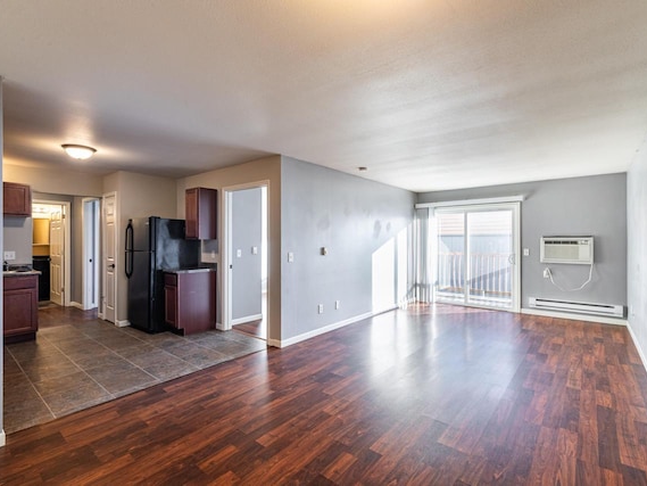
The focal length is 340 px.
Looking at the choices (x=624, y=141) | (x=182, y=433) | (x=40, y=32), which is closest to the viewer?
(x=40, y=32)

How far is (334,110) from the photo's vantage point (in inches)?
111

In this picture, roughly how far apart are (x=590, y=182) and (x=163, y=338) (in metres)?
7.00

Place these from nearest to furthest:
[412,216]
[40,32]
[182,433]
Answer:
[40,32] → [182,433] → [412,216]

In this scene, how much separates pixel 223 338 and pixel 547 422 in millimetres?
3646

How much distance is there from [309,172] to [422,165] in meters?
1.62

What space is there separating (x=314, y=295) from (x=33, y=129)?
359 cm

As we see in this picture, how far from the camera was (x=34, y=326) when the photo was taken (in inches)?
176

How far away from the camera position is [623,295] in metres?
5.38

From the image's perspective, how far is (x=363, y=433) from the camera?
2372 millimetres

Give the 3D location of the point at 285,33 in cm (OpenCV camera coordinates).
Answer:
(-19, -108, 174)

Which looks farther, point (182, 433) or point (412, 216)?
point (412, 216)

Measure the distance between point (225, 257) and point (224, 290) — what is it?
493 millimetres

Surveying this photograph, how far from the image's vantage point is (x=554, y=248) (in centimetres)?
586

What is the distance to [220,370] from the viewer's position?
3477 mm

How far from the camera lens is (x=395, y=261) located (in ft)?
22.1

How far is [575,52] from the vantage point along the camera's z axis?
76.2 inches

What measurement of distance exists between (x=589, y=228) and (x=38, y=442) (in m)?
7.28

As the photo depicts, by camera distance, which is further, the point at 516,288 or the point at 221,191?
the point at 516,288

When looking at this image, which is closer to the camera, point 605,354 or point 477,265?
point 605,354

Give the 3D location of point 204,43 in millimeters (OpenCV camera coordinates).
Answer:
(-651, -1083, 1829)

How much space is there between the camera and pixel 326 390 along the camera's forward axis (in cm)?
303

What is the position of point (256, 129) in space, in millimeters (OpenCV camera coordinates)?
(-647, -1093, 3240)
